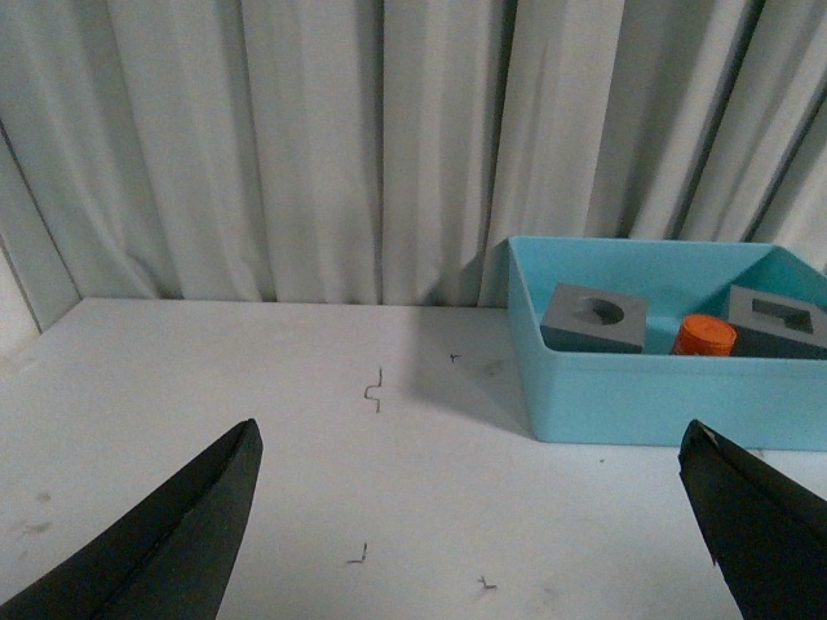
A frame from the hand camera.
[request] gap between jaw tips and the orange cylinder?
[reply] Measured at the fingertips, my distance to the orange cylinder is 0.430 m.
